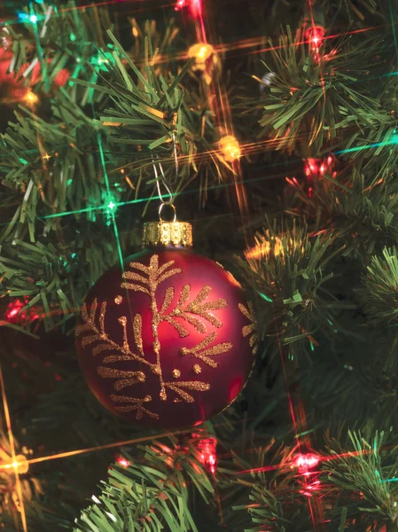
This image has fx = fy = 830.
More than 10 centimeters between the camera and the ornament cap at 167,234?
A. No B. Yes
B.
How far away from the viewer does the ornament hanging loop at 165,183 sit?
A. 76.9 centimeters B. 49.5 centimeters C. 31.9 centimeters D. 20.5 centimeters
C.
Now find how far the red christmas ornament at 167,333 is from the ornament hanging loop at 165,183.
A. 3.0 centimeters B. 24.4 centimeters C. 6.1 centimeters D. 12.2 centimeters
C.
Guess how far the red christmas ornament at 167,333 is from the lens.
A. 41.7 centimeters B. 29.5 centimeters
B.
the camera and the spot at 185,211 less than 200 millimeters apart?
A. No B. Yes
A.
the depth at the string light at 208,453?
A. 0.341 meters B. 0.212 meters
A.
